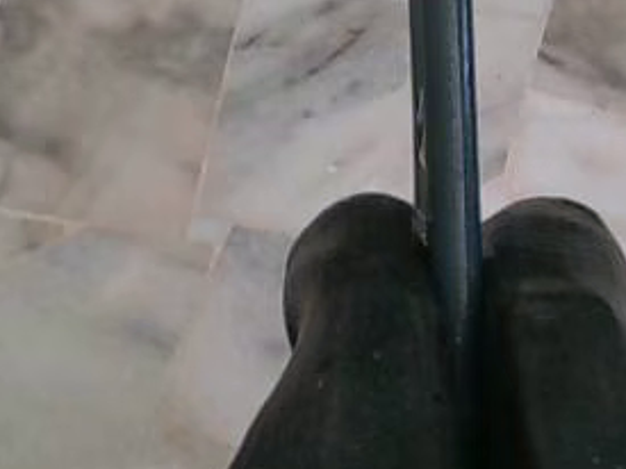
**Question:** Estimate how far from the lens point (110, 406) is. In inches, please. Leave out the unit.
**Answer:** 32.1

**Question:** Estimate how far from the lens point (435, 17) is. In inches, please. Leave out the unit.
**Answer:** 3.1

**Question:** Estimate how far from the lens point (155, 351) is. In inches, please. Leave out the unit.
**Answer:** 32.8

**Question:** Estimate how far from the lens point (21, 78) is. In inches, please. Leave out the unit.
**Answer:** 40.3

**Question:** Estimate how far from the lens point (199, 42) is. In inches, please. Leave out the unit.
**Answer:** 39.7

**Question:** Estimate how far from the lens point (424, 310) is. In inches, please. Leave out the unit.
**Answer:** 2.9

